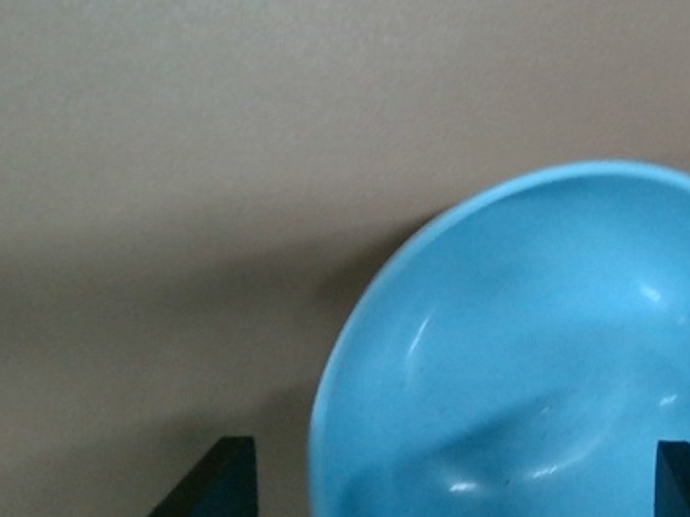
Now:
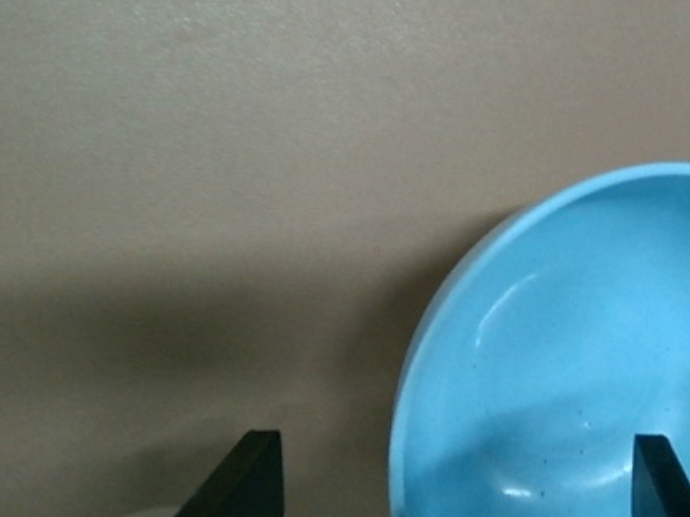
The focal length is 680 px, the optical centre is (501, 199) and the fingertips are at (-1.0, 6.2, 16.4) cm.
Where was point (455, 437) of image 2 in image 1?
[389, 441]
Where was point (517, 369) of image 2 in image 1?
[462, 363]
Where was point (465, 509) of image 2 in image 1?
[411, 509]
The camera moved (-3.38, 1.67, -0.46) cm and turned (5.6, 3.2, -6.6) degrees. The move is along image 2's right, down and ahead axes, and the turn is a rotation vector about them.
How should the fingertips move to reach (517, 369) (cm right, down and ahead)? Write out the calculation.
In image 1: (462, 363)
Lens distortion: small
Corrected for the turn = (462, 363) rotated by (-5.6, -3.2, 6.6) degrees = (399, 428)
Shift in x = 399 - 517 = -118 px
Pixels from centre = 399 - 501 = -102 px
Depth = (focal length * move right - pixels from centre * move ahead) / shift = (680 * (-3.38) - (-102) * (-0.46)) / (-118) = (-2298.4 - 46.92) / (-118) = -2345.32 / (-118) = 19.9 cm
Right of the camera = (x - centre x) * depth / focal length = (517 - 501) * 19.9 / 680 = 0.5 cm
Down from the camera = (y - centre y) * depth / focal length = (369 - 199) * 19.9 / 680 = 5.0 cm
Offset = (right, down, depth) - fingertips = (0.5, 5.0, 19.9) - (-1.0, 6.2, 16.4) = (1.5, -1.2, 3.5) cm
Between the fingers? no
